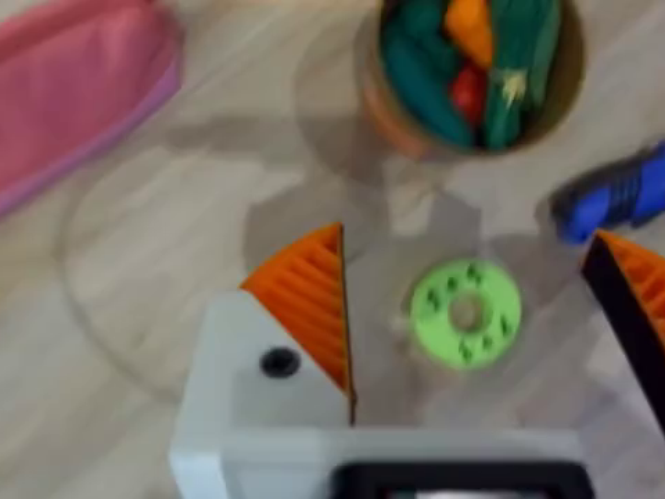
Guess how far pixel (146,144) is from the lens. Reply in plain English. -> In camera coordinates, pixel (146,144) has a depth of 0.401m.
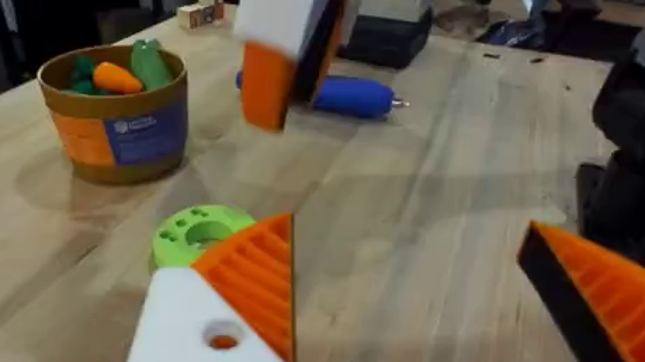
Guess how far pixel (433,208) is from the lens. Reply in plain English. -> In camera coordinates, pixel (433,208) has a depth of 0.502m.
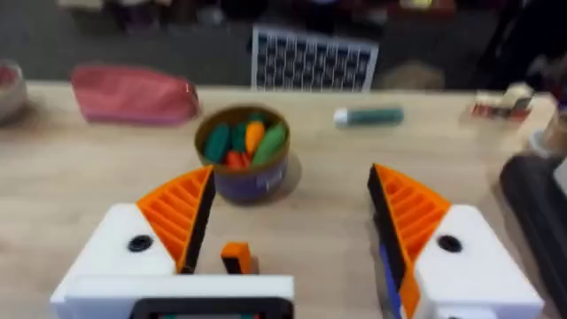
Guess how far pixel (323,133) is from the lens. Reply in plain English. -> In camera coordinates, pixel (323,133) has a depth of 0.611m.
